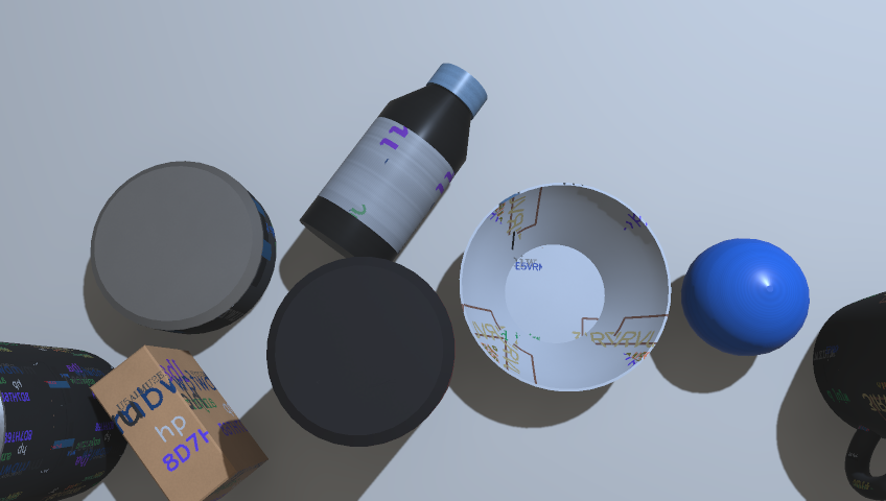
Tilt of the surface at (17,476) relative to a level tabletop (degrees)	90
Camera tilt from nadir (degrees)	11
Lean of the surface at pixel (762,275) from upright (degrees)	77
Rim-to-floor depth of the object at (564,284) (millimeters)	33
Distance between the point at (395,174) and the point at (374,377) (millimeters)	120
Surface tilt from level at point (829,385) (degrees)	85
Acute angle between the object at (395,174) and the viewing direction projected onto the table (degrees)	39
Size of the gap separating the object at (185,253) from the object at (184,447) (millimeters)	8
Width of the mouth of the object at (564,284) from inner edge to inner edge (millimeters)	98
